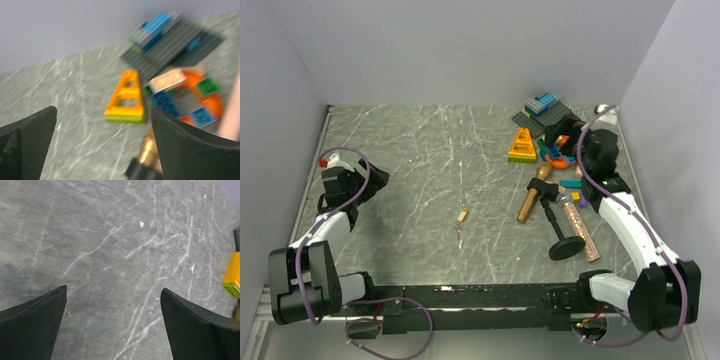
the spot at pixel x=110, y=33 depth value = 523mm
the grey baseplate at x=172, y=41 depth value = 408mm
the spot at pixel x=212, y=116 depth value = 307mm
the spot at pixel x=28, y=31 depth value = 527mm
the spot at pixel x=158, y=84 depth value = 355mm
the spot at pixel x=3, y=121 depth value = 584mm
the spot at pixel x=212, y=8 camera depth = 440mm
measured distance the spot at pixel x=212, y=8 to the grey baseplate at x=172, y=41 = 153mm
